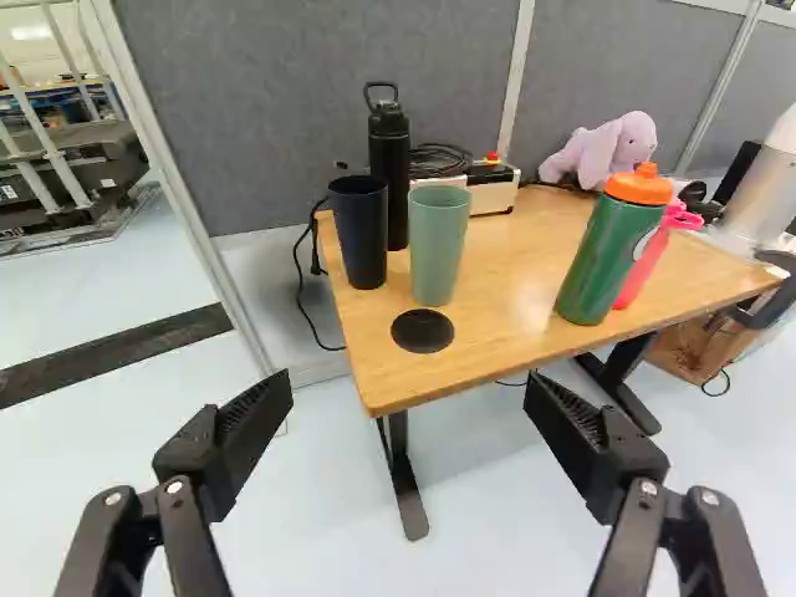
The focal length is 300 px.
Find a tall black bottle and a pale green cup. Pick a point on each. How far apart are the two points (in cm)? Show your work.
Tall black bottle: at (388, 123), depth ≈ 48.1 cm
Pale green cup: at (438, 264), depth ≈ 42.5 cm
Gap across the image ≈ 24.9 cm
Depth gap = 48.1 − 42.5 = 5.6 cm
Straight-line distance = √(gap across the image² + depth gap²) = √(24.9² + 5.6²) = 25.5 cm
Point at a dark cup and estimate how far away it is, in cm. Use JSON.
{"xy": [357, 198], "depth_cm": 40.2}
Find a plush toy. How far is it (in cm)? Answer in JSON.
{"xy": [606, 149], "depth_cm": 73.4}
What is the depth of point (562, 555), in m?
0.775
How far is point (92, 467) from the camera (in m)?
0.944
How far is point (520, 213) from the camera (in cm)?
76.9
